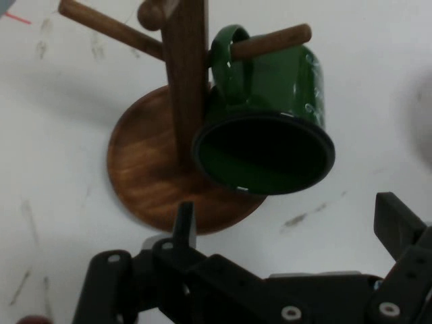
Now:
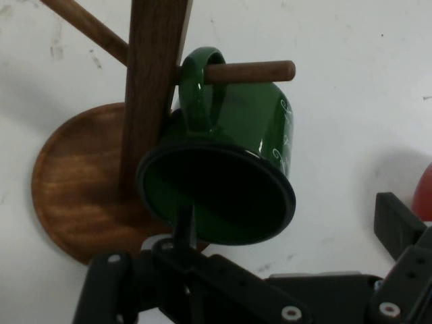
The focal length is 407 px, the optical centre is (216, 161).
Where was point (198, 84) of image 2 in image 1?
[228, 63]
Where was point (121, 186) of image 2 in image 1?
[181, 161]
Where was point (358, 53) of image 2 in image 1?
out of view
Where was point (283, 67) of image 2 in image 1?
[300, 31]
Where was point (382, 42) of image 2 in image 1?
out of view
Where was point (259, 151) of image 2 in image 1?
[292, 110]
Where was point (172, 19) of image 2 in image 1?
[194, 16]
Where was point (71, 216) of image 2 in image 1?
[146, 194]
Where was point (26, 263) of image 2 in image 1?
[120, 239]
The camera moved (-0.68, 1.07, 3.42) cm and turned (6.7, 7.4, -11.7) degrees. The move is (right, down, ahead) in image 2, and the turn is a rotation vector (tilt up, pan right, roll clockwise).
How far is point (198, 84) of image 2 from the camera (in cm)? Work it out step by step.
In image 1: (228, 63)
Lens distortion: small
With the camera's turn undone = (228, 63) rotated by (-6.7, -7.4, 11.7) degrees = (190, 111)
Shift in y = 111 − 84 = 27 px
Pixels from centre = 111 − 161 = -50 px
Depth = (focal length × move down − pixels from centre × move ahead) / shift = (407 × 1.07 − (-50) × 3.42) / 27 = (435.49 − (-171)) / 27 = 606.49 / 27 = 22.5 cm
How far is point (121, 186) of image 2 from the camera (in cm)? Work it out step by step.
In image 1: (181, 161)
Lens distortion: small
With the camera's turn undone = (181, 161) rotated by (-6.7, -7.4, 11.7) degrees = (123, 196)
Shift in y = 196 − 186 = 10 px
Pixels from centre = 196 − 161 = 35 px
Depth = (focal length × move down − pixels from centre × move ahead) / shift = (407 × 1.07 − 35 × 3.42) / 10 = (435.49 − 119.7) / 10 = 315.79 / 10 = 31.6 cm
